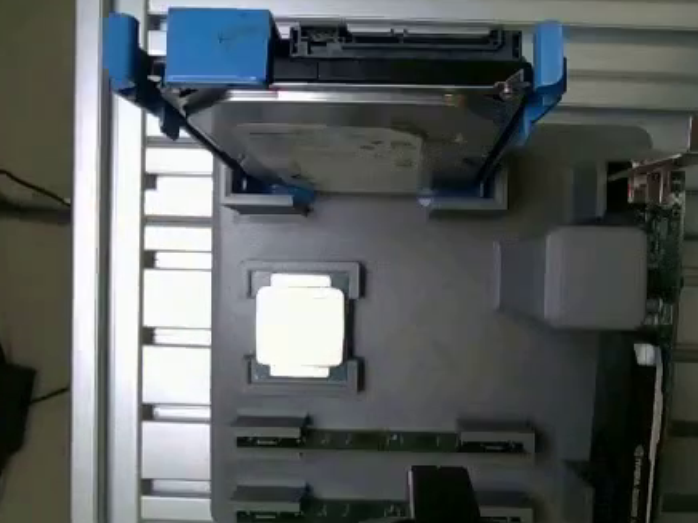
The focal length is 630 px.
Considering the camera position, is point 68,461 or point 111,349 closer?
point 111,349

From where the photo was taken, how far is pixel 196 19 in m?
0.17

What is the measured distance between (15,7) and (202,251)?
1.18m

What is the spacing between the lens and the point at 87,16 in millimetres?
337

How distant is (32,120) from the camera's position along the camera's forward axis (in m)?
1.25

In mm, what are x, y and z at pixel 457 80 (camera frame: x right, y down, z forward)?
(28, -47, 165)

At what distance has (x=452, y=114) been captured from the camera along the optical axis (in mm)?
179

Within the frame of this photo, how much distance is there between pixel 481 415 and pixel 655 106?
17.9 centimetres

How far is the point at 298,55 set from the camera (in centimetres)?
16.9

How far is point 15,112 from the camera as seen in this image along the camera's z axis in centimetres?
124.9

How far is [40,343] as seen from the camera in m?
1.22

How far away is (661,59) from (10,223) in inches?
47.86

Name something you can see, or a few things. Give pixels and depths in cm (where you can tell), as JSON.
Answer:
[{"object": "wide card", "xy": [649, 258]}, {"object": "ram", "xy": [383, 437], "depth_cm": 30.9}, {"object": "processor chip", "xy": [303, 328], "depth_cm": 30.2}]

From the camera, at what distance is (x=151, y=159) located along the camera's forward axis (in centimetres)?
33.4

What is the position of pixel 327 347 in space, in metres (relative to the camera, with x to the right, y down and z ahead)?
(-0.010, 0.041, 0.301)

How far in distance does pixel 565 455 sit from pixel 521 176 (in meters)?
0.14

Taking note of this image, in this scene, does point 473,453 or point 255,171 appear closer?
point 255,171

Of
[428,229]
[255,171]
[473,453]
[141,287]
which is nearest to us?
[255,171]
